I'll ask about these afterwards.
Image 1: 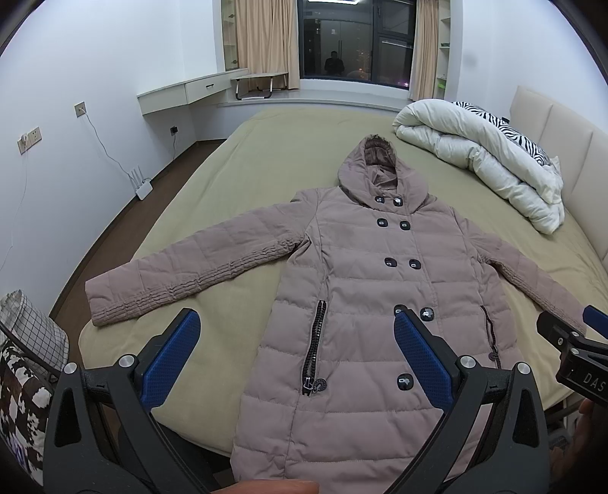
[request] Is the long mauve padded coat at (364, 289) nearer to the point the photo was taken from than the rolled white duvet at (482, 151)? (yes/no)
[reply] yes
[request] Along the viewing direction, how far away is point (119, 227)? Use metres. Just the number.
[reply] 1.45
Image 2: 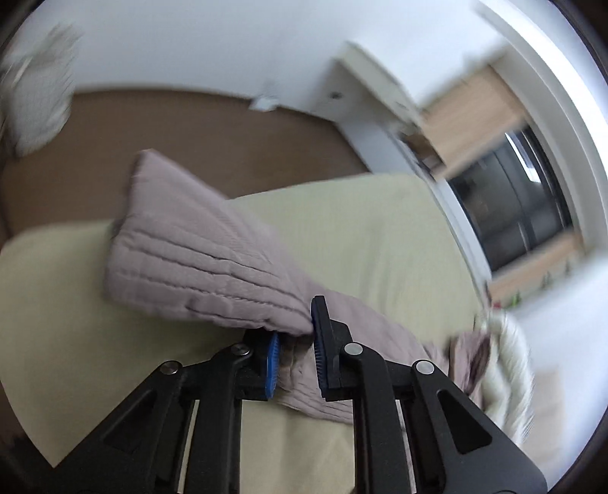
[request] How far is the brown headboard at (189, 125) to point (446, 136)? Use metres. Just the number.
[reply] 2.73
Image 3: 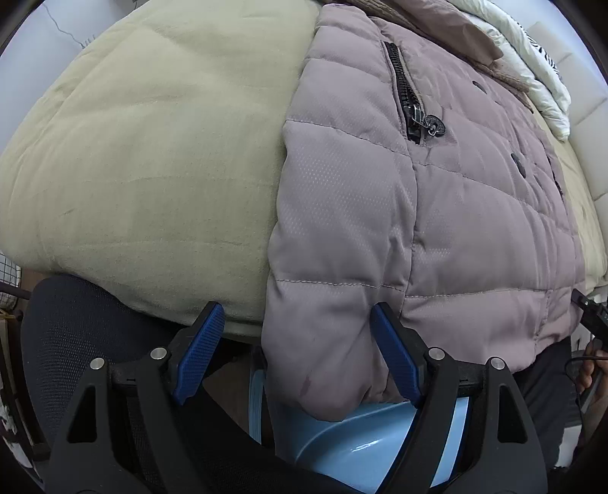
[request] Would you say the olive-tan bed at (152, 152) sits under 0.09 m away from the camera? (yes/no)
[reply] no
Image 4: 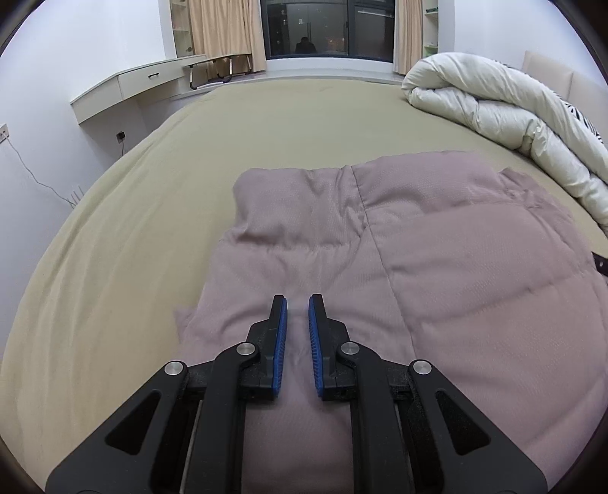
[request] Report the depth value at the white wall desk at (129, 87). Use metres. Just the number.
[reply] 0.88
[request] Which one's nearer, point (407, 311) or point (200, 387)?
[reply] point (200, 387)
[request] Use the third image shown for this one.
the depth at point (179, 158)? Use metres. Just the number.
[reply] 0.11
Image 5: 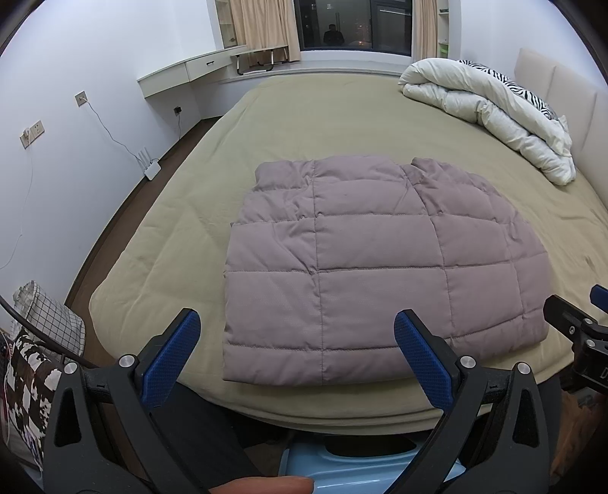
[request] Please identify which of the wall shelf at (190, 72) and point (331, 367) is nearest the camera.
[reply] point (331, 367)
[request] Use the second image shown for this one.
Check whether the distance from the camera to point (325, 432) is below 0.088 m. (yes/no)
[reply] no
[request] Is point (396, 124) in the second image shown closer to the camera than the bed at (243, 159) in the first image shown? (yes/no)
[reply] no
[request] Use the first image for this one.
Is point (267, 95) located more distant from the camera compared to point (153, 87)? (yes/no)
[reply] yes
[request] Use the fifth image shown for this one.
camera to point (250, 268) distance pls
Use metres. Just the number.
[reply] 0.26
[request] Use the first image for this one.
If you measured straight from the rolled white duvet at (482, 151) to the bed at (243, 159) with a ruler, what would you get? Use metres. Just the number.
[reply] 1.02
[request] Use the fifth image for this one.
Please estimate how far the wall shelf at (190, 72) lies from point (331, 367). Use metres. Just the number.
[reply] 1.89
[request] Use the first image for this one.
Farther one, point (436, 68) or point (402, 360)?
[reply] point (436, 68)
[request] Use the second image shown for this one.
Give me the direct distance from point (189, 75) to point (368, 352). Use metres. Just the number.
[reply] 1.55
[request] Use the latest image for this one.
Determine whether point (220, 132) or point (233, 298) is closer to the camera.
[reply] point (233, 298)
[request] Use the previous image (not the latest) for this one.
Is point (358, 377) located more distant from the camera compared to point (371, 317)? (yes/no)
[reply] no
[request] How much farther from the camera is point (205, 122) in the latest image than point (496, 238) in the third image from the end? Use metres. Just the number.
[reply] 2.04
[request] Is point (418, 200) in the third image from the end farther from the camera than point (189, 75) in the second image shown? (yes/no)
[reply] no
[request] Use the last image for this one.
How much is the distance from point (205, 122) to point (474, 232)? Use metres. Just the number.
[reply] 2.63
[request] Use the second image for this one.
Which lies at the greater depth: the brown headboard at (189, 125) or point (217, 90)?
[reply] point (217, 90)
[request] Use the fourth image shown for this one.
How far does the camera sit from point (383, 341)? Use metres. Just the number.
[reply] 0.10
